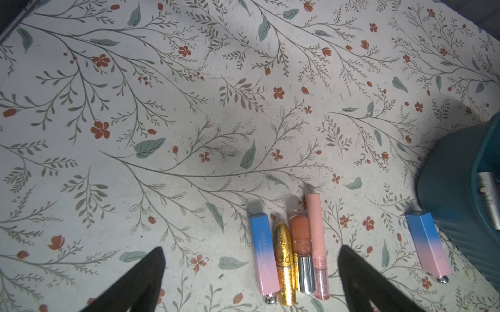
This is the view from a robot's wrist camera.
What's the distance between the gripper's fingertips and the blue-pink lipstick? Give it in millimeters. 258
